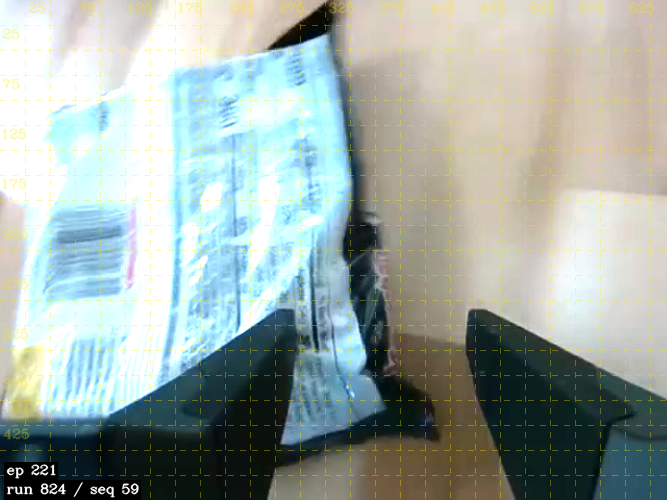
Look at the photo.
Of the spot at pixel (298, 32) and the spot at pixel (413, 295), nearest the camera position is the spot at pixel (413, 295).
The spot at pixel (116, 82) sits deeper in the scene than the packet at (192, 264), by 8.6 centimeters.
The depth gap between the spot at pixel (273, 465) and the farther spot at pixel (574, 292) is 3.4 centimeters.
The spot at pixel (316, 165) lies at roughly 12.5 centimeters from the camera.
